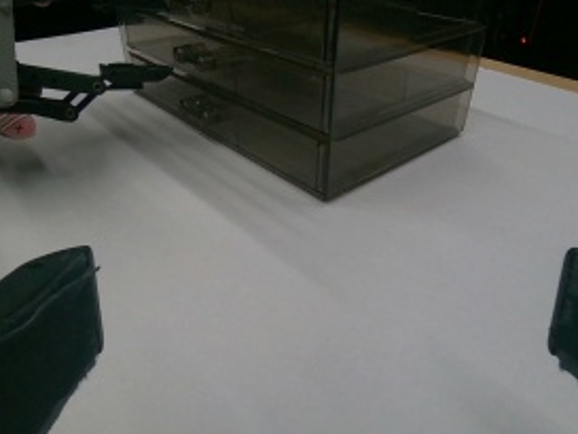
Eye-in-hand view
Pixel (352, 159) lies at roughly 25 cm from the camera.
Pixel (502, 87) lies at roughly 40 cm from the camera.
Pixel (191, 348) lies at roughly 17 cm from the camera.
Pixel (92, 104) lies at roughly 37 cm from the camera.
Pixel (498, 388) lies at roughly 15 cm from the camera.
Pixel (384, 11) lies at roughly 22 cm from the camera.
